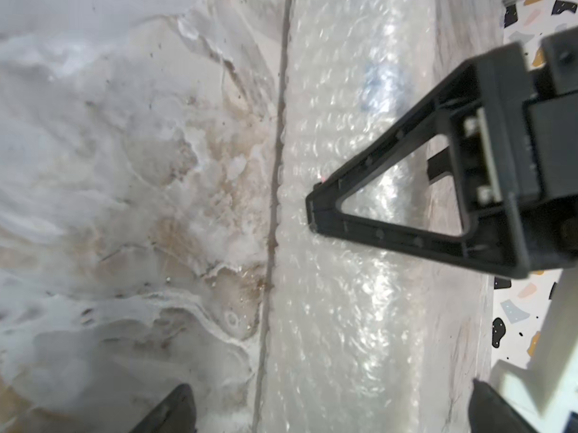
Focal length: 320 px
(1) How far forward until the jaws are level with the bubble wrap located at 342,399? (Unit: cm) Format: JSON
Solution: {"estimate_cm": 2.4}
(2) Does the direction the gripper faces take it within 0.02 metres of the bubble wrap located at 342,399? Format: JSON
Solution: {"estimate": false}
